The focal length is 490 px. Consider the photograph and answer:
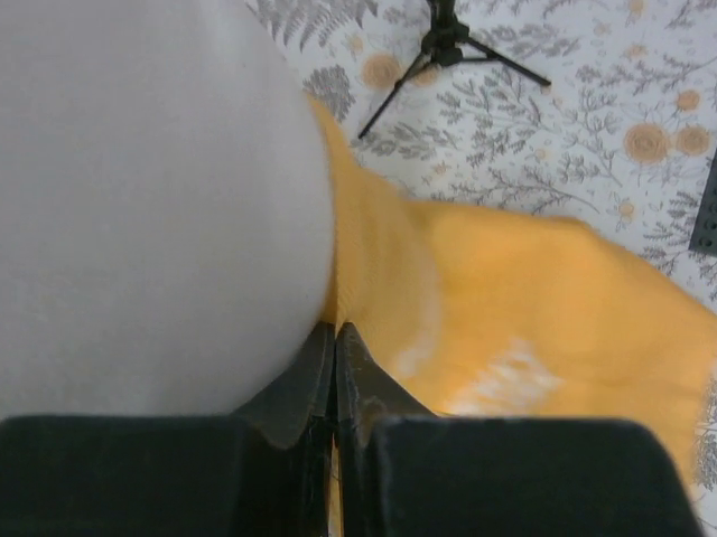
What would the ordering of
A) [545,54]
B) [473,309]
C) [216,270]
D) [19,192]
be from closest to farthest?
[19,192] < [216,270] < [473,309] < [545,54]

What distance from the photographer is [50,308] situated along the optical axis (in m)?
0.13

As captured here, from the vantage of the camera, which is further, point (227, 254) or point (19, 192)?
point (227, 254)

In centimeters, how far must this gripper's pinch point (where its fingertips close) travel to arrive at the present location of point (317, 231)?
4.0

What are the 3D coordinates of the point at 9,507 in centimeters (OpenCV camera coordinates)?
(-2.2, 1.5, 2.9)

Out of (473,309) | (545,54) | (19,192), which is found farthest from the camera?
(545,54)

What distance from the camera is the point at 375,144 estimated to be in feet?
1.61

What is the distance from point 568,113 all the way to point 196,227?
1.422ft

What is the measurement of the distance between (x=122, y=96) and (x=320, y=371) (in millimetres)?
107

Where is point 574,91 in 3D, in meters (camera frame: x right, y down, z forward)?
(0.209, -0.172, 0.478)

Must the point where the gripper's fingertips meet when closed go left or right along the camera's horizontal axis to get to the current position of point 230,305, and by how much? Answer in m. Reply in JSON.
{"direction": "left", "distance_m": 0.035}

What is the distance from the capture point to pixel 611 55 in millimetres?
479

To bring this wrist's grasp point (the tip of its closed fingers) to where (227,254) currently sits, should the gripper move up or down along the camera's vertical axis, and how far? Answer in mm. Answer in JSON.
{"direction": "up", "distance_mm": 25}

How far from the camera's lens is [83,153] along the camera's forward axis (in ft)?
0.45

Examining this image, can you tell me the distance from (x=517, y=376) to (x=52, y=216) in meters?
0.38

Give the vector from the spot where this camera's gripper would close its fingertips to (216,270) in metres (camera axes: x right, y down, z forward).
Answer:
(-0.039, -0.019, 0.006)

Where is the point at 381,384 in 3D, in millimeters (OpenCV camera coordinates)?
(4, 23, 94)

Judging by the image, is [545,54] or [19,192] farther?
[545,54]

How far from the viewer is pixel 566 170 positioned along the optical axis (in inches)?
18.53

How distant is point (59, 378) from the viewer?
13.1 cm

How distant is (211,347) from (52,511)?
0.13 meters

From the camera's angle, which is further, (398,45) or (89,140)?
(398,45)

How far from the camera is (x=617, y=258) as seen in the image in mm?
425

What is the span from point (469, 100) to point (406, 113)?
0.06 meters

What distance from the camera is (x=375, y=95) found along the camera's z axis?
1.626ft

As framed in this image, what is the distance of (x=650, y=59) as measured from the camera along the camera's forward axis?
47.5cm
